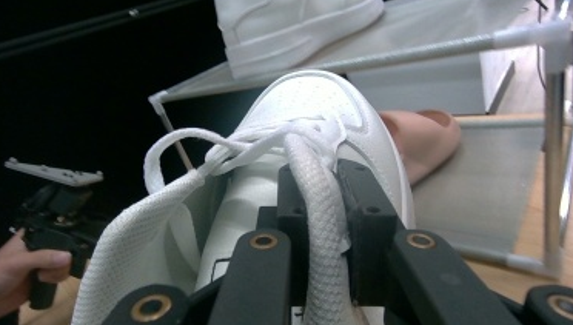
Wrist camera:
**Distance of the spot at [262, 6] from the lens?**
That's 33.8 cm.

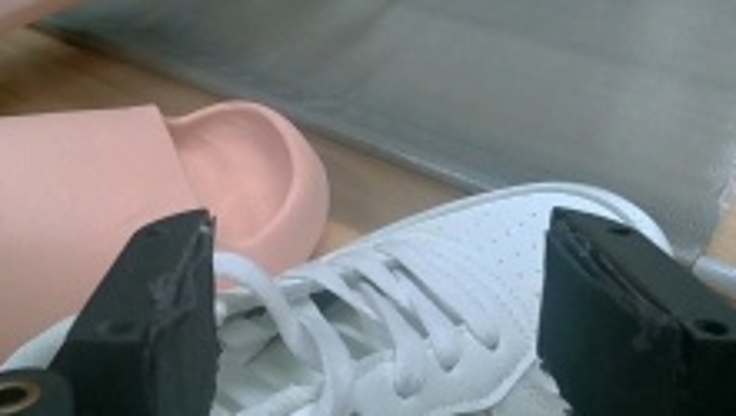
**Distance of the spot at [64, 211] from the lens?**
That's 22.8 cm.

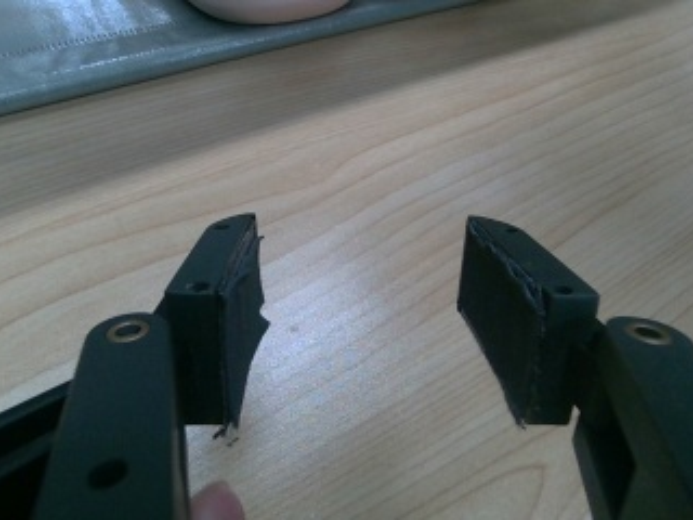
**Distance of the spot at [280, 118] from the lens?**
That's 19.4 cm.

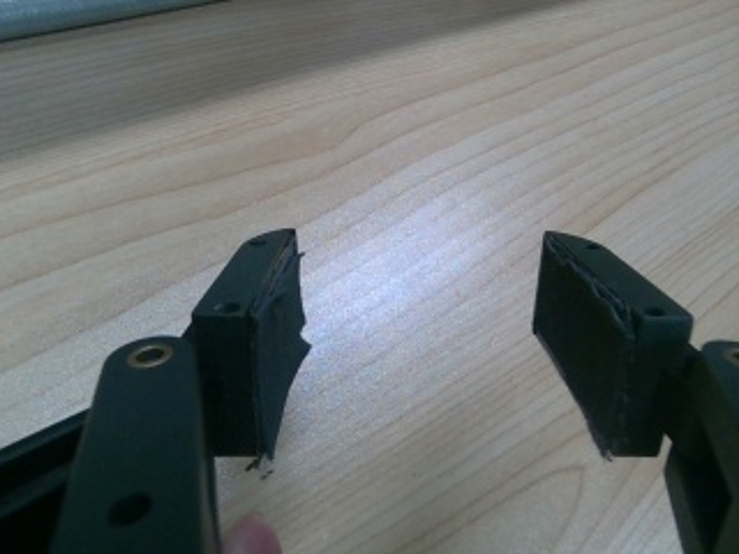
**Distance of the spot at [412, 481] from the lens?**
That's 12.2 cm.

